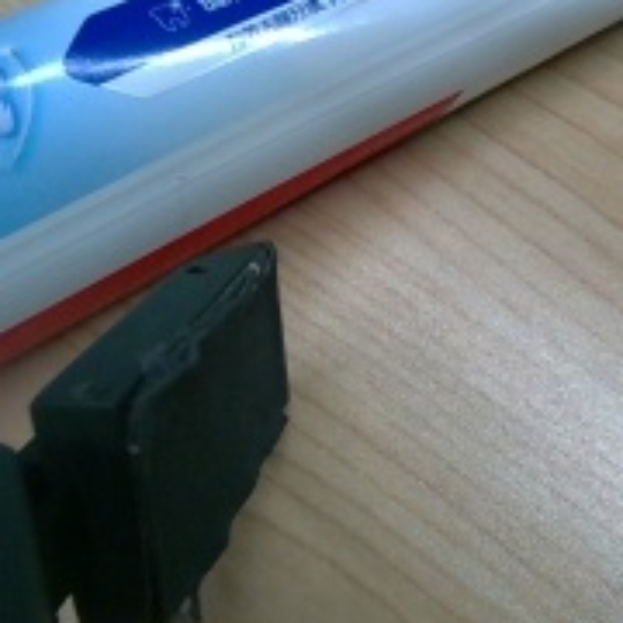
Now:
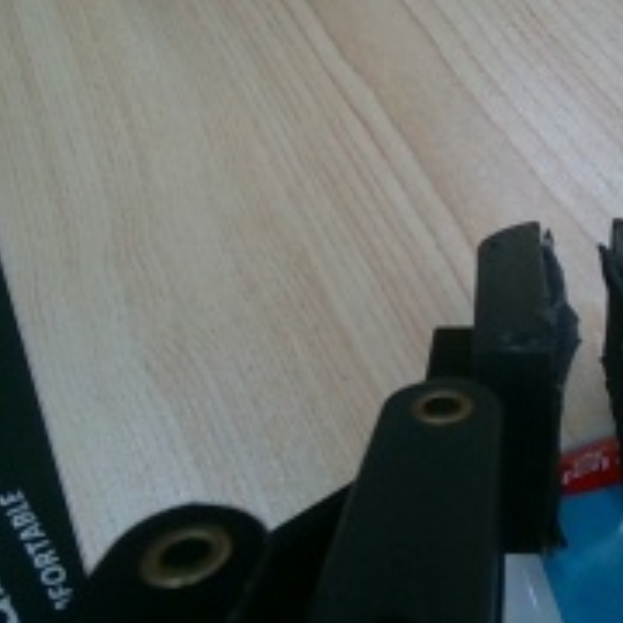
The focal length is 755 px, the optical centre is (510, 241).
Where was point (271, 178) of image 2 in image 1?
out of view
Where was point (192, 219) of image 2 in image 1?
out of view
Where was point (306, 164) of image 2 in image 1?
out of view
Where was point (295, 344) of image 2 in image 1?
out of view
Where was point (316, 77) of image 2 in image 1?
out of view
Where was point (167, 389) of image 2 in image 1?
out of view
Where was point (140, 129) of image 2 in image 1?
out of view
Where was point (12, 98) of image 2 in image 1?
out of view
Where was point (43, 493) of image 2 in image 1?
out of view
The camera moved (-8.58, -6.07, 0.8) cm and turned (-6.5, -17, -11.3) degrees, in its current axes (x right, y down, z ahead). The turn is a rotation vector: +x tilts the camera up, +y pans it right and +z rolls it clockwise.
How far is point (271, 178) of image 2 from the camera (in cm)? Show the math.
Same point in image 1: out of view, so can't triangulate
Depth by eye ≈ 16.5 cm
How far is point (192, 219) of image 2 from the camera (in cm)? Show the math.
Same point in image 1: out of view, so can't triangulate
Depth by eye ≈ 16.4 cm
